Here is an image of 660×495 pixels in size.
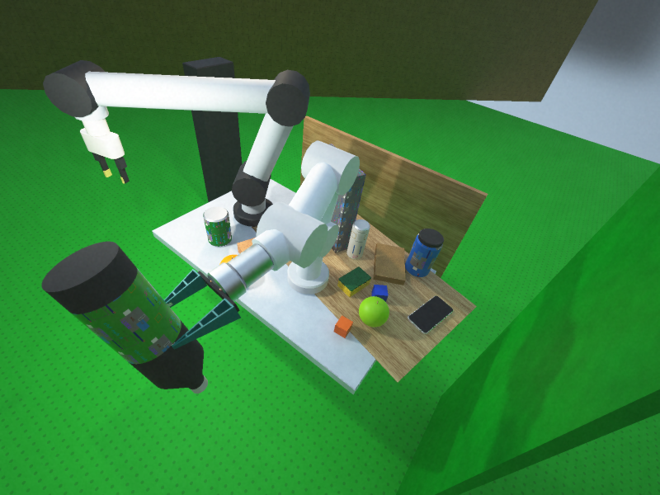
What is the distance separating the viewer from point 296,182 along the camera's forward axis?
2479 millimetres

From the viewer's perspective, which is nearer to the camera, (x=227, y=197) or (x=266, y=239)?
(x=266, y=239)

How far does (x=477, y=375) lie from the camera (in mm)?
1000

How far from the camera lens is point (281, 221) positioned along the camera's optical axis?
1.870ft

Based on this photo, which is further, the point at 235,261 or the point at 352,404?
the point at 352,404

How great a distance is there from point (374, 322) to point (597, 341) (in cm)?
45.2

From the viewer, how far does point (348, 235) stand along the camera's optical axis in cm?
101.3

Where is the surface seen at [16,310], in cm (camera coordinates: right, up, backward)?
(-145.4, -29.2, -144.8)

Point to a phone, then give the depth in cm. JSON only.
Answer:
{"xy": [430, 314], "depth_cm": 89.6}

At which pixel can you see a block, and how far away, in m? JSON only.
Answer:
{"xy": [343, 327], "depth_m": 0.802}

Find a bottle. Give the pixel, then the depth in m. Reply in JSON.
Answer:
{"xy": [127, 314], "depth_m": 0.397}

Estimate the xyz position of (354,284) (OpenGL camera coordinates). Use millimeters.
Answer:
(71, -107, -910)

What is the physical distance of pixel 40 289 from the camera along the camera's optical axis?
60.70 inches

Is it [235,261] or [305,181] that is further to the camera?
[305,181]

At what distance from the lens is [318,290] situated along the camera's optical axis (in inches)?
35.69

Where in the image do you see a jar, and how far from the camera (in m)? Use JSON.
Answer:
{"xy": [424, 252], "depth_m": 0.929}

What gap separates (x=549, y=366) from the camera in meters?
0.55

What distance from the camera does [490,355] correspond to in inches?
38.81

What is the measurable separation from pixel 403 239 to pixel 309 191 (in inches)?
33.56

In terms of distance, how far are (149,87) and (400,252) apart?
856 mm

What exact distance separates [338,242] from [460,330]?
1.04m
